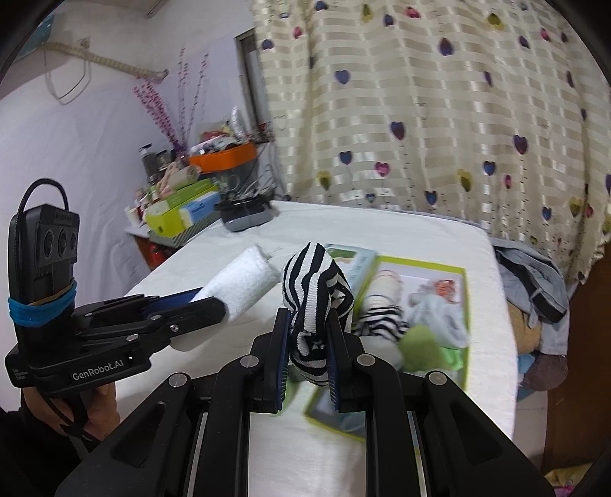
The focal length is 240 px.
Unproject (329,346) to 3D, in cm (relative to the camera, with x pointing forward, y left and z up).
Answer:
(9.1, -1.1, -3.7)

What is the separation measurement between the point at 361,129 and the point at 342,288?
69.0 cm

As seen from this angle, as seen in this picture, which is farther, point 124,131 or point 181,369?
point 124,131

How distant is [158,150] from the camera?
1061 mm

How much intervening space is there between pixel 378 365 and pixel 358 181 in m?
0.743

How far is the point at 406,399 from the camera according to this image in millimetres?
60

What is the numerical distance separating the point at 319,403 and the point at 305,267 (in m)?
0.170

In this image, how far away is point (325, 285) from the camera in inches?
4.40

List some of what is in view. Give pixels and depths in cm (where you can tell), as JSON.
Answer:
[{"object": "pale blue cloth", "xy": [435, 310], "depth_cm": 24.0}, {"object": "white table", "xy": [420, 245], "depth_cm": 44.3}, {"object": "green-edged box", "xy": [464, 306]}]

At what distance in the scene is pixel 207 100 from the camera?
2.912 feet

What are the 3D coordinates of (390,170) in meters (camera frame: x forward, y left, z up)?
(0.700, -0.284, 0.281)

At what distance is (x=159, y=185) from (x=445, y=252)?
120.6 cm

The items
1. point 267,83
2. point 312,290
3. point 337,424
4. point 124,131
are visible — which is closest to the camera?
point 312,290

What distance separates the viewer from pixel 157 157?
1.075m

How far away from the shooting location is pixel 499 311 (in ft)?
0.863

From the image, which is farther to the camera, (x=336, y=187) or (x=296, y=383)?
(x=336, y=187)

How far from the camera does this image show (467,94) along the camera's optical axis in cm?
41.9

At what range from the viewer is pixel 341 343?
0.089 metres
